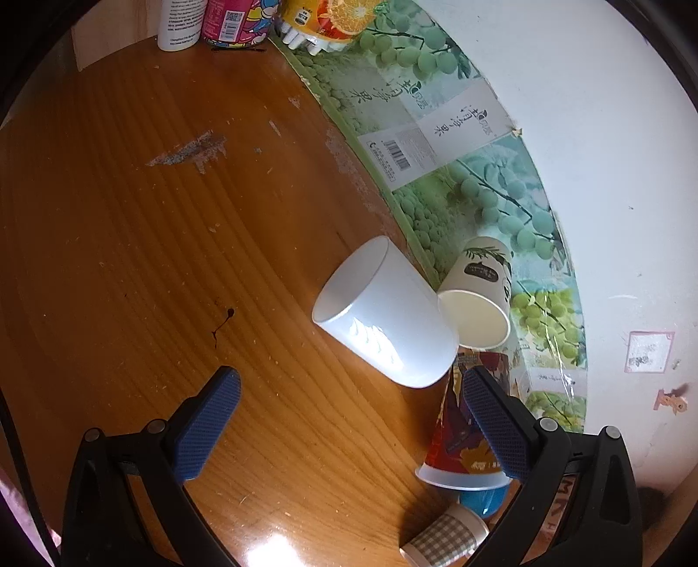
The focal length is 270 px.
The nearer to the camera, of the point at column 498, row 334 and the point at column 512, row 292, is the point at column 498, row 334.
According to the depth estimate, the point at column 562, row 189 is 17.7 cm from the camera.
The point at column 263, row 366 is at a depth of 15.4 cm.
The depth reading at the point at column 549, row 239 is 21.3 cm.
